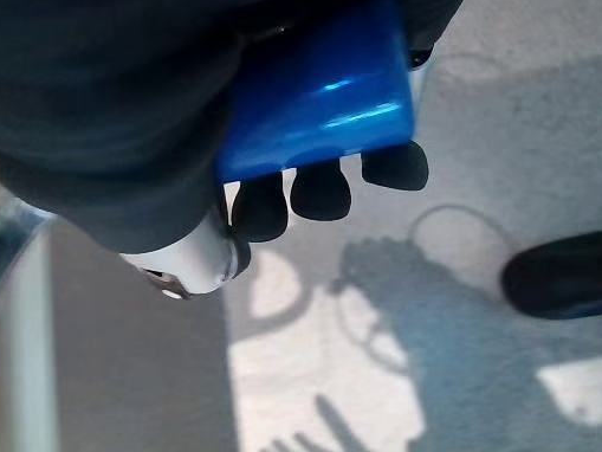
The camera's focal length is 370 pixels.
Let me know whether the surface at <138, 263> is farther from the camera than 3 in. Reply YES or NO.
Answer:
YES
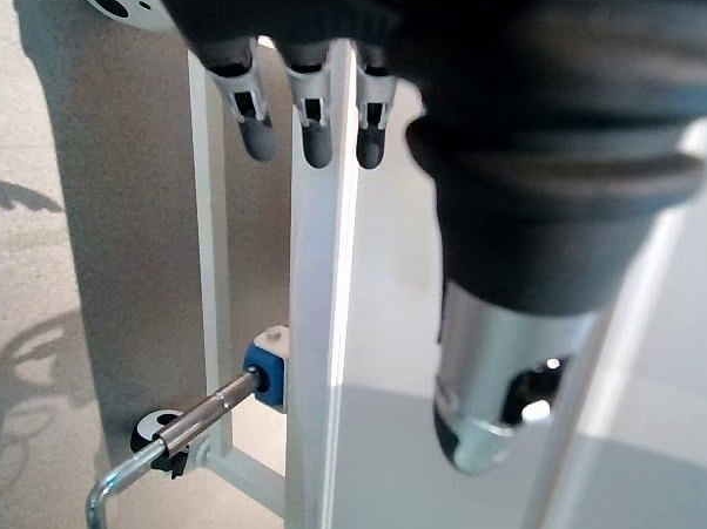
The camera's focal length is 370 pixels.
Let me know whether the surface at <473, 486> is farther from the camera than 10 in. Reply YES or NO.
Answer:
NO
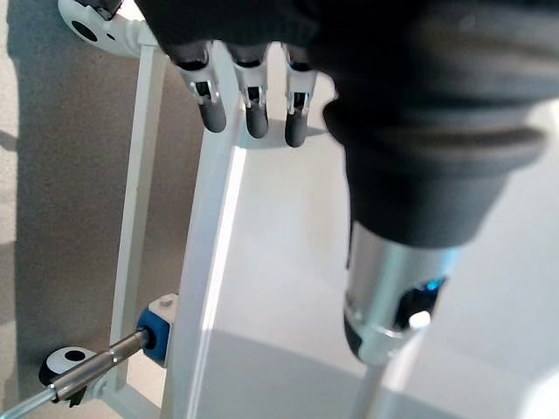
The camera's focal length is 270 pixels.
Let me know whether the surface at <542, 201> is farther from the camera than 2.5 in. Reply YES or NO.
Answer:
YES
